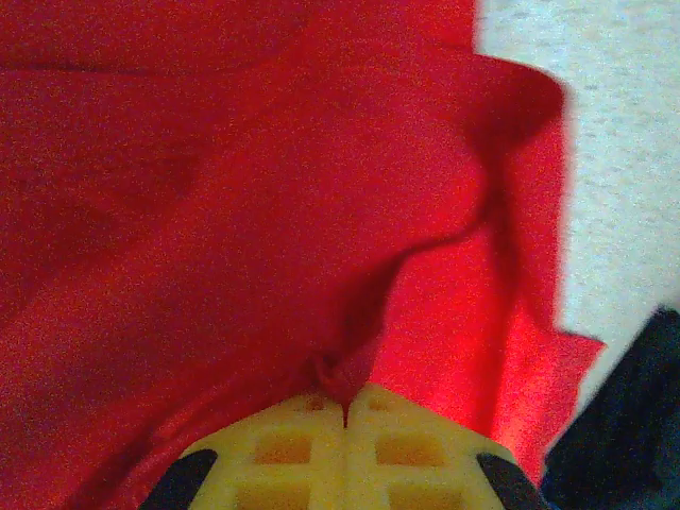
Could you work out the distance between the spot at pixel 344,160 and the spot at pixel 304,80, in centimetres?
The distance separating the spot at pixel 344,160 and the spot at pixel 304,80 is roughly 2.2 cm.
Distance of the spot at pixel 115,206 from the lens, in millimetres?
The spot at pixel 115,206 has a depth from the camera of 86 mm.
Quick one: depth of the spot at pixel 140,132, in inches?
In camera coordinates, the spot at pixel 140,132 has a depth of 3.4 in.
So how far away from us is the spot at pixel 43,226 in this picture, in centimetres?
The depth of the spot at pixel 43,226 is 8.1 cm.
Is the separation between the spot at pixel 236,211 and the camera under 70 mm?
no
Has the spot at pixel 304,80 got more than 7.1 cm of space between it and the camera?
yes
